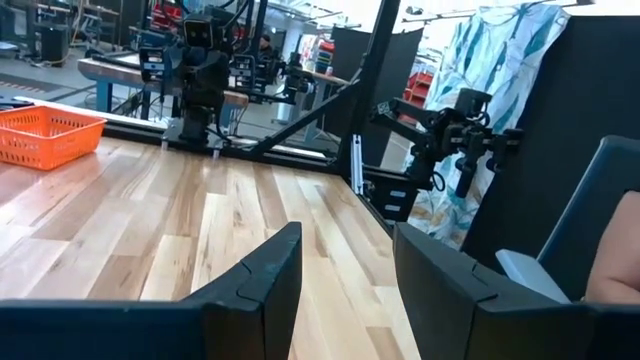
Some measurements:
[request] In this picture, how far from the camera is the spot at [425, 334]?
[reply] 0.081 metres
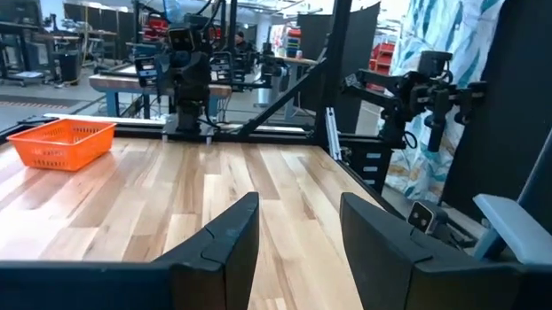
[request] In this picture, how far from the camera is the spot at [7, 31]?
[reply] 4.557 metres
